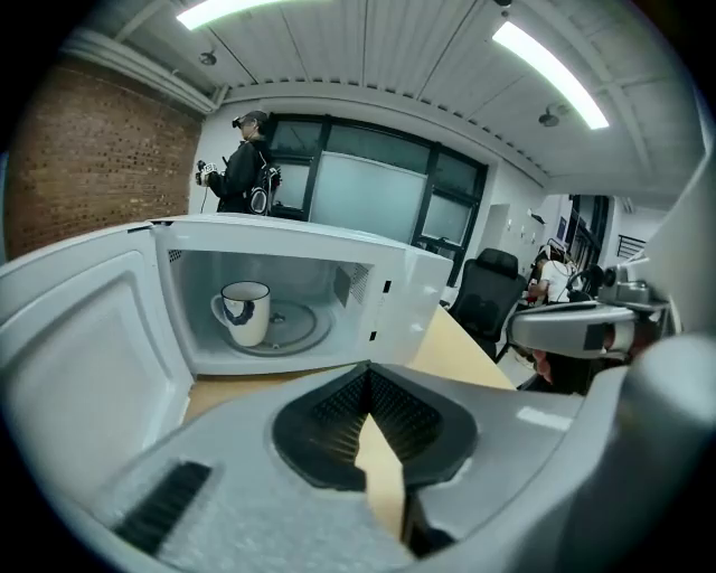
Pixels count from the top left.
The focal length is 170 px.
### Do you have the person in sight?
Yep.

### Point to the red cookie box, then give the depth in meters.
This photo doesn't show any red cookie box.

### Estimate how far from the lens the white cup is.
~0.219 meters.

